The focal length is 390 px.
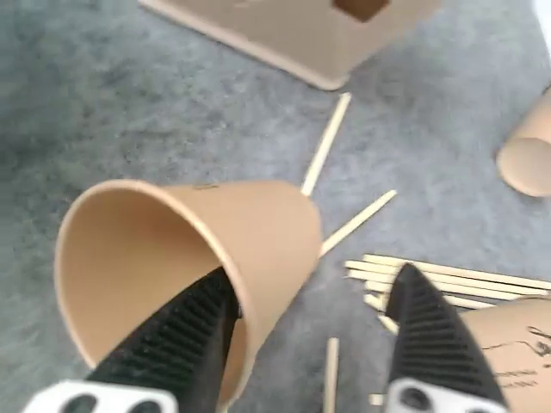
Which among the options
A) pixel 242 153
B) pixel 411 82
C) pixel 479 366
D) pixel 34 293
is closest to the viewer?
pixel 479 366

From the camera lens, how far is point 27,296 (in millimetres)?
165

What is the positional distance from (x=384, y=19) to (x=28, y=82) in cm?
16.2

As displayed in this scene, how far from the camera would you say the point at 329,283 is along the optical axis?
0.758 feet

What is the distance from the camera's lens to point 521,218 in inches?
12.57

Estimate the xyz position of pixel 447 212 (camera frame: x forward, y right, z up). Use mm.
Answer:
(287, 129, -5)

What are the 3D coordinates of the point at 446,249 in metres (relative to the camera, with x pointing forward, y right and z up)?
(0.279, 0.125, -0.031)

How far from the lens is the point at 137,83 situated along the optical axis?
20.1cm

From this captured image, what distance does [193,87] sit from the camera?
8.46 inches

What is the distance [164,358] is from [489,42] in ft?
1.255

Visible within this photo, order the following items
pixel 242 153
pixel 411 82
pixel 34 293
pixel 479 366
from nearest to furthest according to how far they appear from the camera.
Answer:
pixel 479 366 → pixel 34 293 → pixel 242 153 → pixel 411 82

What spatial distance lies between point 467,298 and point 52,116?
0.272 metres

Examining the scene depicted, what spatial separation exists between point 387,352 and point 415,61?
21.2 centimetres

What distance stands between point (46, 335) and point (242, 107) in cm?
14.9

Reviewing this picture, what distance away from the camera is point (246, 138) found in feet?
0.738

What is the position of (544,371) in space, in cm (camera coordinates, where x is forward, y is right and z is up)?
(19.9, 14.0, -8.5)

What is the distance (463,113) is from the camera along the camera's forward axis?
315mm

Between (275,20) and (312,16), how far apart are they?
0.019 m

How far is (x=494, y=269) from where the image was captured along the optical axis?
294 millimetres

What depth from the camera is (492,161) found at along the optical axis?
0.318m

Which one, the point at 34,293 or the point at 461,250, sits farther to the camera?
the point at 461,250

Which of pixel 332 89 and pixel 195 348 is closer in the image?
pixel 195 348
